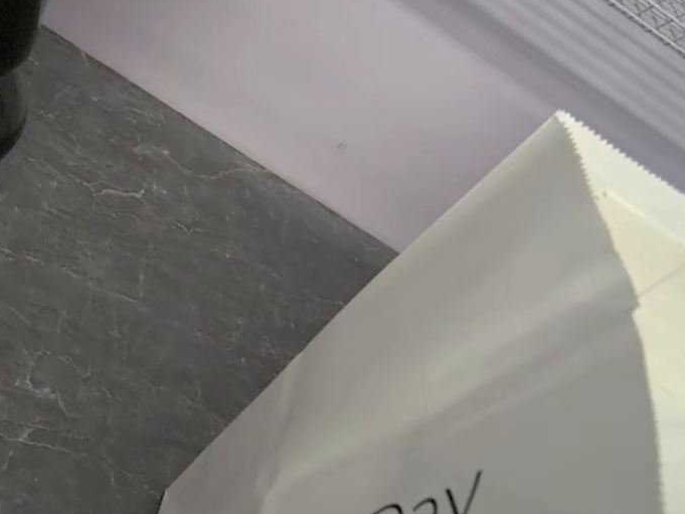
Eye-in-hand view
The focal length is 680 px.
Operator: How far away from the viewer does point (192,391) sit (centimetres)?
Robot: That's 42.5 centimetres.
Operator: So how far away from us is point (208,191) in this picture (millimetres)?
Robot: 562 millimetres.
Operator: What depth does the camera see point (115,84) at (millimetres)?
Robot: It's roughly 573 millimetres from the lens.
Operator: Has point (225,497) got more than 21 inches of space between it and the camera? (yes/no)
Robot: no
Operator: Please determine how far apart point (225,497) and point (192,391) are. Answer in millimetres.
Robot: It comes to 145 millimetres.
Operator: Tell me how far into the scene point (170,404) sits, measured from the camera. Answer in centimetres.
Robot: 40.9 centimetres.
